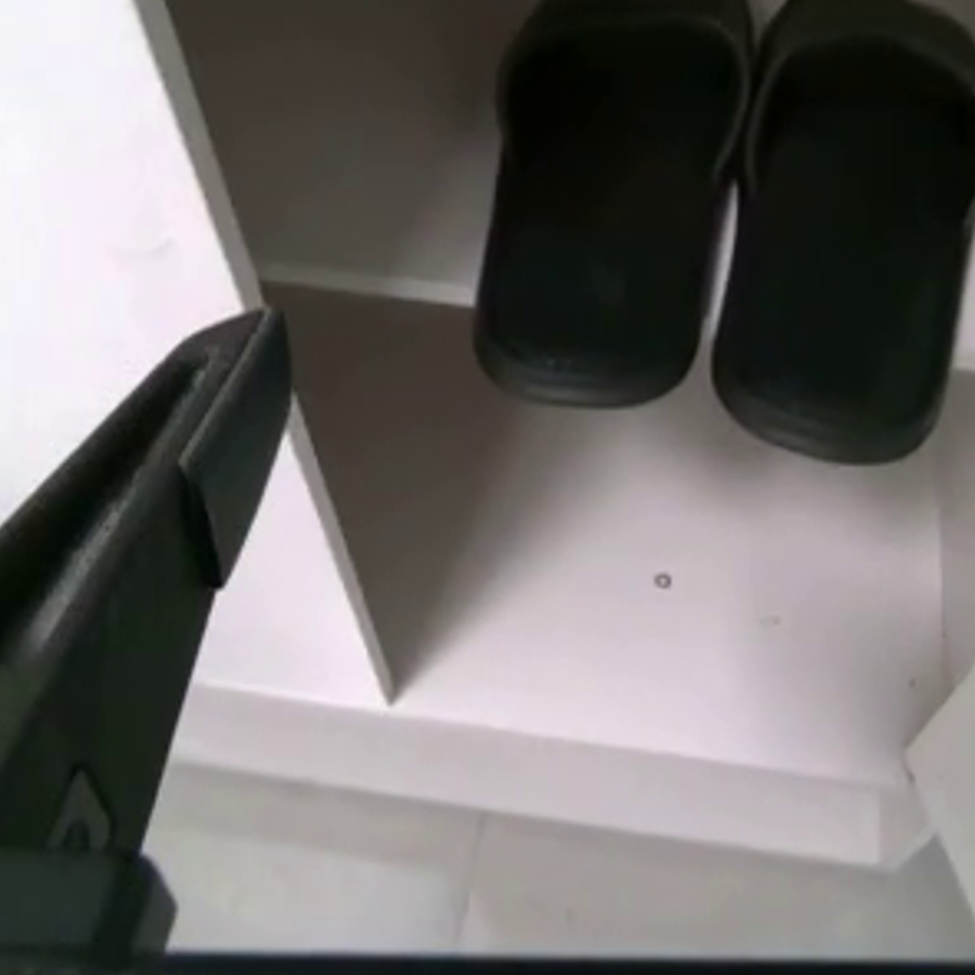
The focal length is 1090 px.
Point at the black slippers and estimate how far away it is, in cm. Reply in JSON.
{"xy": [844, 203], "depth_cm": 33.7}
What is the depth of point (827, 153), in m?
0.342
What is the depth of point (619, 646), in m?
0.469
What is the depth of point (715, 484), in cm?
51.2
